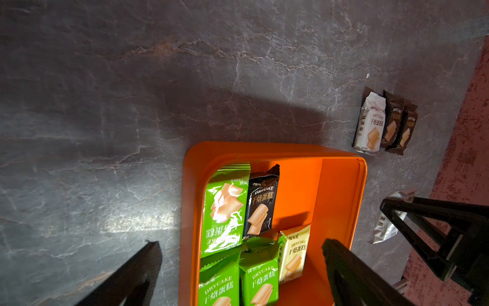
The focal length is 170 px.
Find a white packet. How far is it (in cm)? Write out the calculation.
Pixel: (369, 129)
Opposite edges: (365, 152), (377, 94)
Span in pixels = sqrt((377 - 365)^2 + (152 - 94)^2) = 59 px
Physical span ≈ 8.4 cm
Depth = focal length * physical span / span in pixels = 170 * 8.4 / 59 = 24.2 cm
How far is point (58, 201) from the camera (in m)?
0.120
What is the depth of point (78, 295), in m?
0.136
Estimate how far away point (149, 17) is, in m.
0.123
